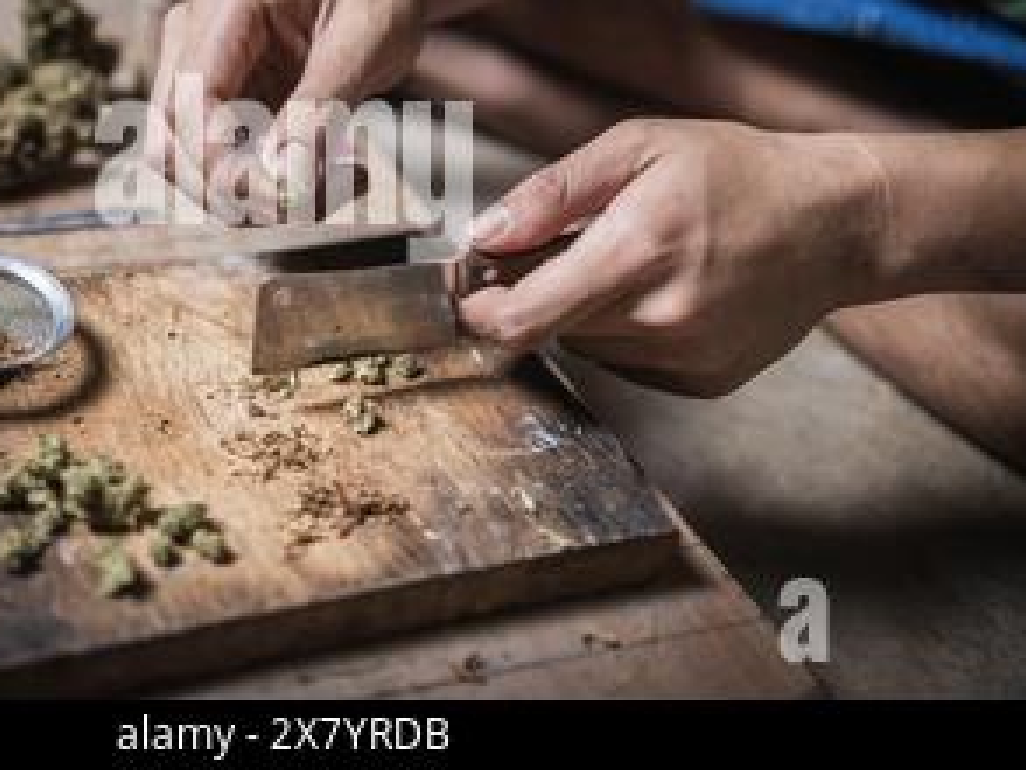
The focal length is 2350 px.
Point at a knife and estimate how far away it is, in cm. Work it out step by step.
Pixel: (376, 306)
Endpoints: (253, 337), (565, 246)
Apparent size = √((565 - 253)² + (337 - 246)²) = 325 px
Real size ≈ 11.4 cm
Distance = focal length · real size / apparent size = 2350 · 11.4 / 325 = 82.4 cm
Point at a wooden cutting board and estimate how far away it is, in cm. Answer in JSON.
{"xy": [197, 442], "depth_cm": 80.7}
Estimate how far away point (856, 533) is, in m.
0.975
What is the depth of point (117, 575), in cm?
73.6
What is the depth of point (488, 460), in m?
0.812
